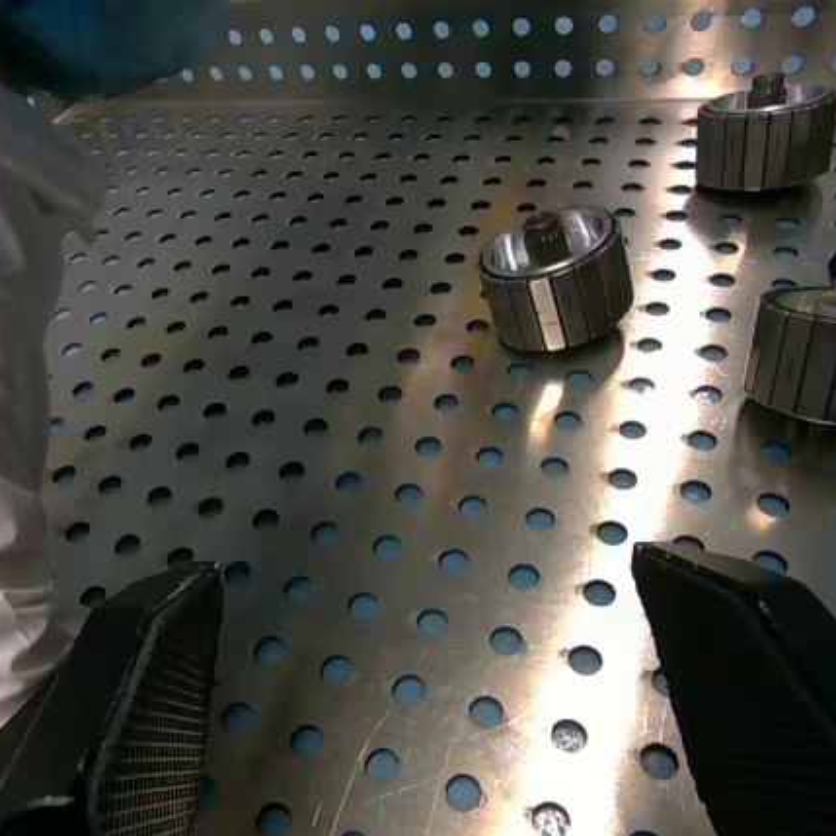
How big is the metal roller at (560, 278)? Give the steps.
True size ≈ 3.6 cm
Edges: (486, 293), (626, 265)
Size in pixels = √((626 - 486)² + (293 - 265)²) = 143 px
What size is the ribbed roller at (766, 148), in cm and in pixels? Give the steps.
True size ≈ 3.6 cm
Edges: (766, 75), (766, 190)
Size in pixels = 190 - 75 = 115 px
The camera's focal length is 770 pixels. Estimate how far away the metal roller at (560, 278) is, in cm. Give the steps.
Distance = focal length × true size / size in pixels = 770 × 3.6 / 143 = 19.4 cm
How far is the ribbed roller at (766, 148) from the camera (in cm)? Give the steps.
Distance = focal length × true size / size in pixels = 770 × 3.6 / 115 = 24.1 cm
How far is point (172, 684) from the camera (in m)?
0.081
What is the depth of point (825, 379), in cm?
16.2
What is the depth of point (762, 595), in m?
0.079
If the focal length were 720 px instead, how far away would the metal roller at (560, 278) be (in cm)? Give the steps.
Distance = focal length × true size / size in pixels = 720 × 3.6 / 143 = 18.1 cm
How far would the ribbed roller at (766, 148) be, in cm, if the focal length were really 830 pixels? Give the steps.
Distance = focal length × true size / size in pixels = 830 × 3.6 / 115 = 26.0 cm
